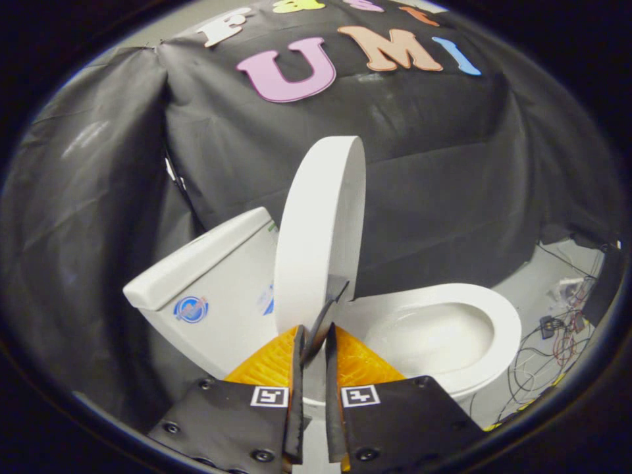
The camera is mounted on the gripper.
<question>which is deeper the tank seen at (x=208, y=276) or the bowl seen at (x=431, y=336)
Reply in plain English.</question>
<answer>In terms of distance to the camera, between the tank seen at (x=208, y=276) and the bowl seen at (x=431, y=336) the larger belongs to the bowl.</answer>
<question>which is deeper the point at (x=494, y=197) or the point at (x=343, y=105)
Reply in plain English.</question>
<answer>In terms of distance to the camera, between the point at (x=494, y=197) and the point at (x=343, y=105) the larger belongs to the point at (x=494, y=197).</answer>
<question>which is deeper the point at (x=421, y=206) or the point at (x=259, y=109)
Reply in plain English.</question>
<answer>In terms of distance to the camera, between the point at (x=421, y=206) and the point at (x=259, y=109) the larger belongs to the point at (x=421, y=206).</answer>
<question>which is deeper the point at (x=158, y=320) or the point at (x=459, y=284)
Reply in plain English.</question>
<answer>In terms of distance to the camera, between the point at (x=158, y=320) and the point at (x=459, y=284) the larger belongs to the point at (x=459, y=284).</answer>
<question>Checking: how far is the point at (x=485, y=301) from my camera right now? Reply in plain English.</question>
<answer>Along the camera's viewing axis, the point at (x=485, y=301) is 31.0 cm out.</answer>
<question>Now find how far the tank seen at (x=208, y=276) is from the bowl seen at (x=431, y=336). Reply in plain English.</question>
<answer>In the real scene, the bowl seen at (x=431, y=336) and the tank seen at (x=208, y=276) are separated by 44.5 cm, point to point.</answer>
<question>What distance is there between the point at (x=485, y=301) and the point at (x=158, y=320)? Reply in plain English.</question>
<answer>From the point at (x=485, y=301) to the point at (x=158, y=320) it is 54.6 cm.</answer>
